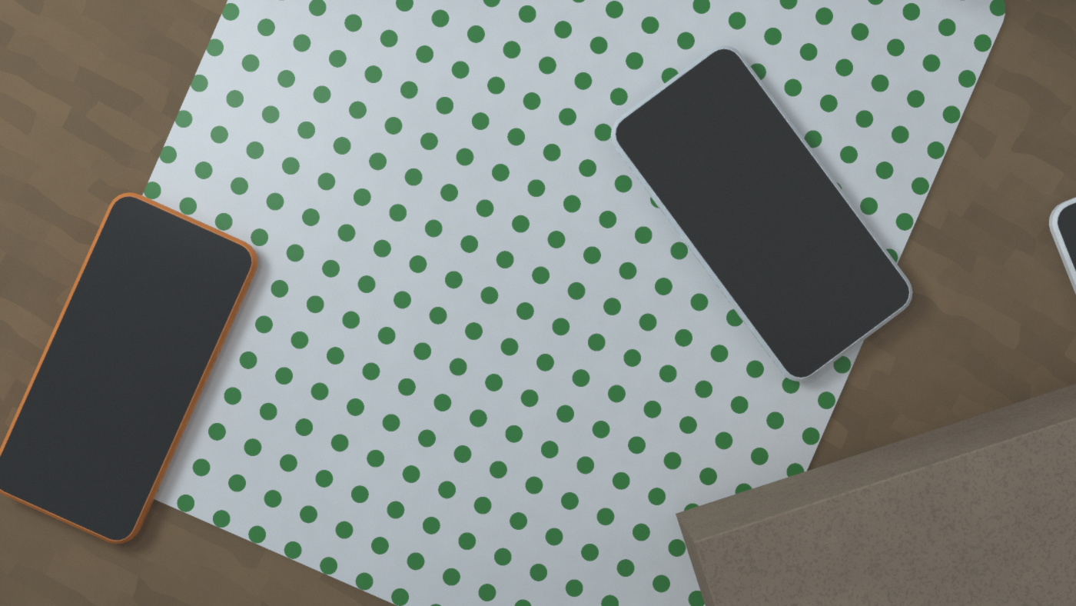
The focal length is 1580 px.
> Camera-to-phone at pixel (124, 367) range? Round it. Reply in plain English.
30 in, roughly.
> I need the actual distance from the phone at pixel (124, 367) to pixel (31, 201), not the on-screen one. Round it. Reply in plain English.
The distance is about 4 in.
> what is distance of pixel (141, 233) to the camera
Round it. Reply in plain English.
It's 30 in away.
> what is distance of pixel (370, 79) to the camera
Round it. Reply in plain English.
Depth: 30 in.
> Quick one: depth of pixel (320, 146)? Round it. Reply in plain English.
Pixel (320, 146) sits about 30 in away.
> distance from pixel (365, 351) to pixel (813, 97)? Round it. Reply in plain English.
Close to 10 in.
